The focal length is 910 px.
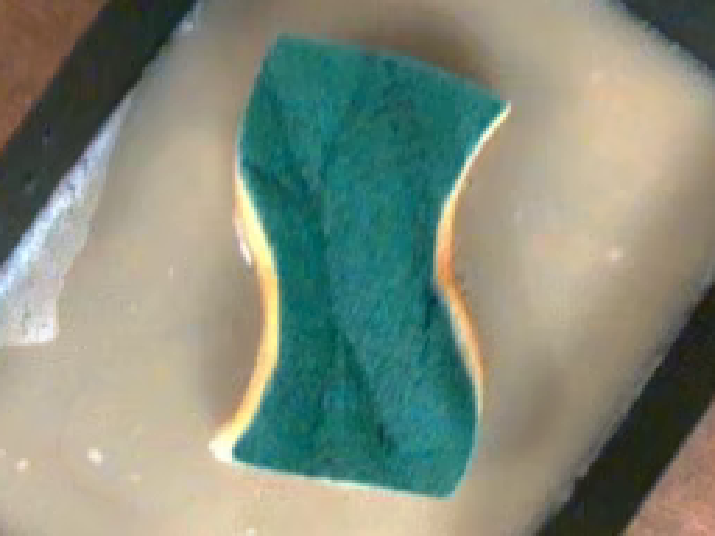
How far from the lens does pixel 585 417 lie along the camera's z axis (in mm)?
268

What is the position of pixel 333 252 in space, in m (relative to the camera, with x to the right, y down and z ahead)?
(-0.006, -0.004, 0.241)

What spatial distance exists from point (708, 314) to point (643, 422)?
3.8 cm

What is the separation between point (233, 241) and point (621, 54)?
0.129 m

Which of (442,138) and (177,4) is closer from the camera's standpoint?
(442,138)

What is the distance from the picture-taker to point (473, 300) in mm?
270

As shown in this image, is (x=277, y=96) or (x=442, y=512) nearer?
(x=277, y=96)

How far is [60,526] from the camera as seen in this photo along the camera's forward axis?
262mm

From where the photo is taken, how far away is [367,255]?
0.239 meters

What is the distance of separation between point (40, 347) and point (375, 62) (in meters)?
0.124

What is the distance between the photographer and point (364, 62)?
242 millimetres

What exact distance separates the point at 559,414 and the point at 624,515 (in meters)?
0.042

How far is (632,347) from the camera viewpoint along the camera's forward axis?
0.886ft

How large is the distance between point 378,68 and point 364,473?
0.107 metres

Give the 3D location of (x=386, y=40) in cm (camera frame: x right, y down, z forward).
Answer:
(0.9, -6.7, 27.4)

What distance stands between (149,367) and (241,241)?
1.78 inches

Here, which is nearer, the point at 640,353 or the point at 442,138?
the point at 442,138

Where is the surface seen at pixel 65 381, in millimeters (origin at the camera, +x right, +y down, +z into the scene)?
(-83, 33, 264)

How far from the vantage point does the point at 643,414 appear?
0.851 feet

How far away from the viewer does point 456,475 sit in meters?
0.239

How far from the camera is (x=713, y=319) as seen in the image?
25.7 centimetres
